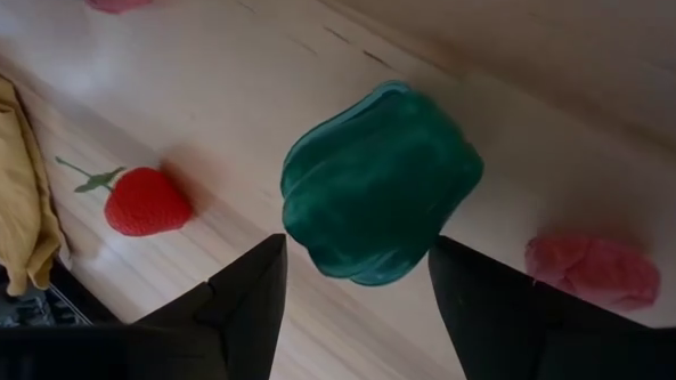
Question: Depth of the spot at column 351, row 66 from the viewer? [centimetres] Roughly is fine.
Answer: 11 cm

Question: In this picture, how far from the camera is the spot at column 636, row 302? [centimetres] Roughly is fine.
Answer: 9 cm

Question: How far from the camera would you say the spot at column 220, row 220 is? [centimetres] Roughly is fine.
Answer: 19 cm

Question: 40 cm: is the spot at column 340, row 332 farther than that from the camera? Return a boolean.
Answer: false

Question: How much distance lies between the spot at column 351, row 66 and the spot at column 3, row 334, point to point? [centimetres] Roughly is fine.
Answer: 10 cm

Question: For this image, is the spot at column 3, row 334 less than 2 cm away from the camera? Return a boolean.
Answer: false

